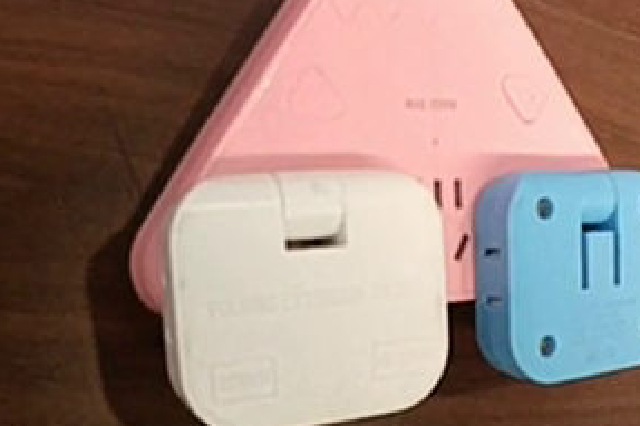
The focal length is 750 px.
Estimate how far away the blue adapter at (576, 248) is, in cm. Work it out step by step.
Actual span ~ 5.5 cm
Endpoints: (576, 172), (576, 378)
Apparent span = 378 - 172 = 206 px
Depth = focal length * actual span / apparent span = 750 * 5.5 / 206 = 20.0 cm
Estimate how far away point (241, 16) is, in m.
0.22
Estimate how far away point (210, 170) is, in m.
0.17
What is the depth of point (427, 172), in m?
0.19
